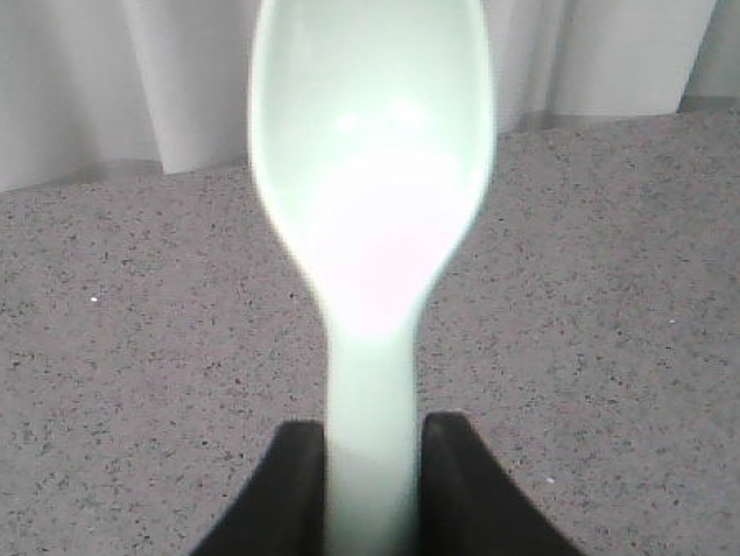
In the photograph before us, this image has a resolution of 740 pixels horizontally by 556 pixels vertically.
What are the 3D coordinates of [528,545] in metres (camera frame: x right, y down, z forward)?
(0.016, 0.027, 0.083)

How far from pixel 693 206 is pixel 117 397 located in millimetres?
435

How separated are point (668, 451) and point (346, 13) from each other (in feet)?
1.37

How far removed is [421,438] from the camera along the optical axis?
0.362 feet

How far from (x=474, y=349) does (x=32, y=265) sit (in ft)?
1.04

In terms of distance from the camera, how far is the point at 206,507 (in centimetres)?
46.8

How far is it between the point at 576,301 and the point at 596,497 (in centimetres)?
14.1

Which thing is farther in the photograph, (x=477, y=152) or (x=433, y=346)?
(x=433, y=346)

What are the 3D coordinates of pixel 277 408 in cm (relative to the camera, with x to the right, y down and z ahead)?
(-5.8, 8.2, 50.8)

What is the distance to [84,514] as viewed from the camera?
0.47 meters

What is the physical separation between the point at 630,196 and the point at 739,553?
0.27 metres

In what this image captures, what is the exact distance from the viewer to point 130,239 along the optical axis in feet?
1.96

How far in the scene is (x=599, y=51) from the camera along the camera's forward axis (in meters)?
0.66

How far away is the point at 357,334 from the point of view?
12.0 centimetres

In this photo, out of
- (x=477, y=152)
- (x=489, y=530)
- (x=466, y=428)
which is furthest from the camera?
(x=477, y=152)

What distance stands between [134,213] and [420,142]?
51.0 cm

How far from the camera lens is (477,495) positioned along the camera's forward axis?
0.304 ft

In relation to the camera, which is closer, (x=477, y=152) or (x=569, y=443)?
(x=477, y=152)

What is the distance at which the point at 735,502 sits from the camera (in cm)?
46.9

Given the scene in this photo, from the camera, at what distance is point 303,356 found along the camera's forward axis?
532 millimetres

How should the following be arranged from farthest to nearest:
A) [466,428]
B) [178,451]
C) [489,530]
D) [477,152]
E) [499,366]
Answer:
1. [499,366]
2. [178,451]
3. [477,152]
4. [466,428]
5. [489,530]

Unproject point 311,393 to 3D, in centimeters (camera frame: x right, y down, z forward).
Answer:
(-3.7, 7.3, 51.4)

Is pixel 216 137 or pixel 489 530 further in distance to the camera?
pixel 216 137
